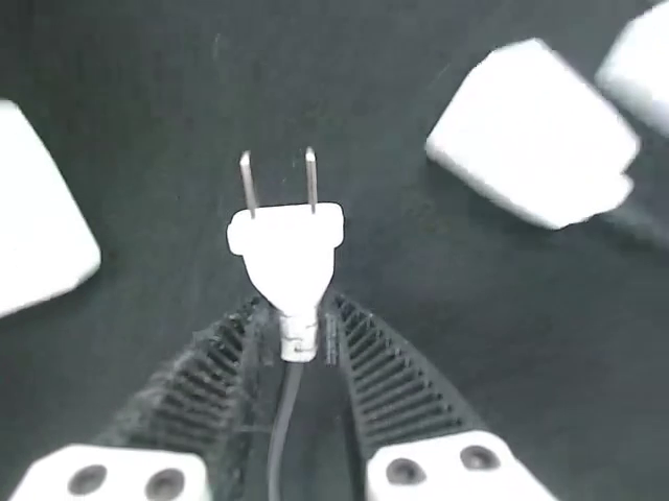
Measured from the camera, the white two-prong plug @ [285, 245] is 4.6 inches away.
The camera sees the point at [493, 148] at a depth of 5.2 inches.
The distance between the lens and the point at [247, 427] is 3.7 inches.
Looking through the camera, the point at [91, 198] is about 5.7 inches away.
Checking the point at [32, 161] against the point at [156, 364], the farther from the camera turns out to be the point at [156, 364].
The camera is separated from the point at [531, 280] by 6.4 inches.
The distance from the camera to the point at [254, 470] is 6.7 inches.
